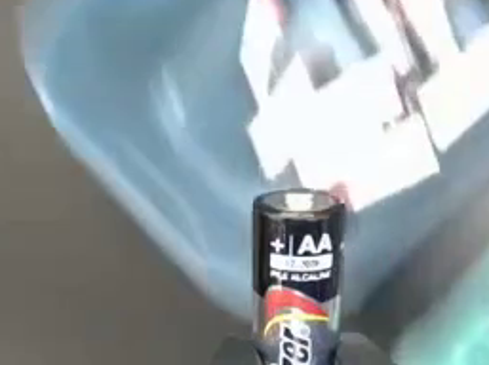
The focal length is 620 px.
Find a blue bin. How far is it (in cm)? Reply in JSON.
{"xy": [134, 12], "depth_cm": 24.3}
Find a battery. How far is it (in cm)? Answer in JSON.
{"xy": [297, 215], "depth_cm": 9.3}
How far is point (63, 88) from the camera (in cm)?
21.4
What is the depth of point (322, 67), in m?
0.24
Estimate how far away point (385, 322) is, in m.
0.24
